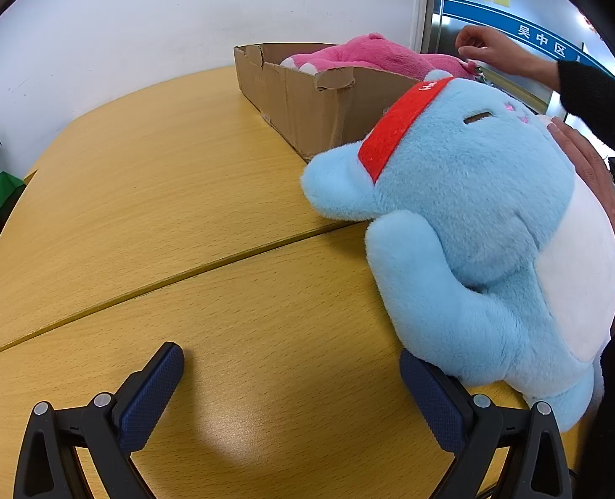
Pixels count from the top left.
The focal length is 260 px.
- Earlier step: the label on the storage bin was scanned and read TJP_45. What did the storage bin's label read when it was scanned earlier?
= It read TJP_45.
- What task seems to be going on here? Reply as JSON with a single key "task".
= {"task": "handling plush toys at a table with a box"}
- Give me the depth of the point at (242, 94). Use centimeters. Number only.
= 37.5
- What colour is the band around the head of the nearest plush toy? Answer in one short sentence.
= The band is red.
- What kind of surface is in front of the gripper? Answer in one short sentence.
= It is a smooth wooden-looking tabletop with a seam across it.
